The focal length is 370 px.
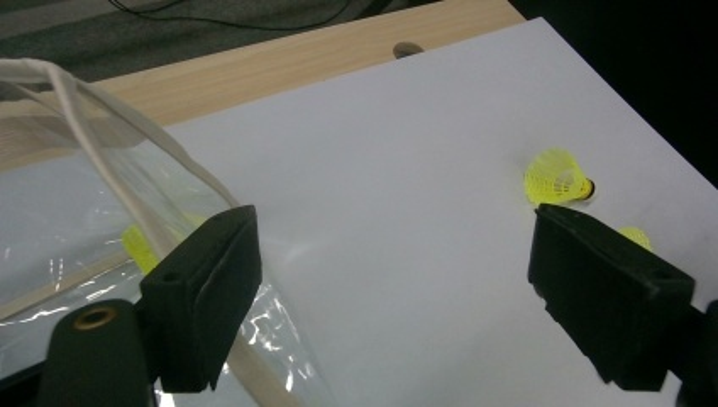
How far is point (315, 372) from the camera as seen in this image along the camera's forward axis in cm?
30.0

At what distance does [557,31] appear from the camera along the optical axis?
64.1 cm

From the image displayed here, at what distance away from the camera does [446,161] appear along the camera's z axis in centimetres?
42.3

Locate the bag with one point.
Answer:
(87,170)

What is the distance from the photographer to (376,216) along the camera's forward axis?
37.5cm

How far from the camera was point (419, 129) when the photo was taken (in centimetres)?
43.7

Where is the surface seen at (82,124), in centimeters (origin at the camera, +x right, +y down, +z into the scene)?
(-10.8, -3.1, 14.2)

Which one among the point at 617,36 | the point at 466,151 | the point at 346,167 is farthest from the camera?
the point at 617,36

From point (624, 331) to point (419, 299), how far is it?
282mm

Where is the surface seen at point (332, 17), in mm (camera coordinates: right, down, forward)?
(-109, -759, 1496)

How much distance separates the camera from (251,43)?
53.37 inches

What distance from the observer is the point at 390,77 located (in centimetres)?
46.5

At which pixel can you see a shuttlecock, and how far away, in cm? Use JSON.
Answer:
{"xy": [552, 178], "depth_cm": 41.9}

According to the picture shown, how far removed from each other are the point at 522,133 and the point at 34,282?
1.689ft

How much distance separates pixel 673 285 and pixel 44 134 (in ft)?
0.894

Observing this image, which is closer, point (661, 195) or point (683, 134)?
point (661, 195)

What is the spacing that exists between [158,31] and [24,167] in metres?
1.205

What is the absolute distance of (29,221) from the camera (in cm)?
29.1

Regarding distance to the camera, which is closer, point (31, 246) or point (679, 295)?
point (679, 295)
